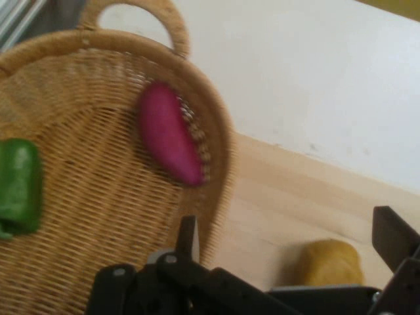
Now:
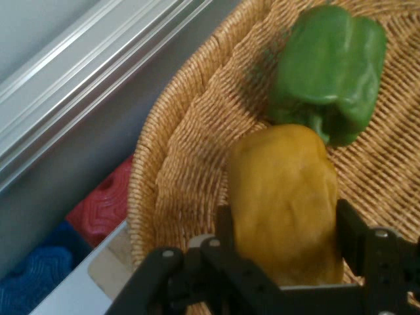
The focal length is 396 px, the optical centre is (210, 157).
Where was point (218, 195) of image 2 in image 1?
out of view
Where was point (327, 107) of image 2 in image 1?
out of view
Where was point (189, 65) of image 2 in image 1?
out of view
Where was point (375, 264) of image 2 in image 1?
on the gripper
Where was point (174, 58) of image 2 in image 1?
out of view
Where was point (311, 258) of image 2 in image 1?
out of view
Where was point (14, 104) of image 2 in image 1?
out of view
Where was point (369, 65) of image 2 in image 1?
[17, 176]
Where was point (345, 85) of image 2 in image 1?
out of view
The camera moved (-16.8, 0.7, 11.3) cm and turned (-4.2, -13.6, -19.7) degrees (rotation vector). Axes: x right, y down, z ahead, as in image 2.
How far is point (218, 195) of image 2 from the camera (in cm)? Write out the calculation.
In image 1: out of view, so can't triangulate
Depth: about 27.4 cm
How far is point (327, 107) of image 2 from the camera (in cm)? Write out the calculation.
In image 1: out of view, so can't triangulate
Depth: about 24.0 cm
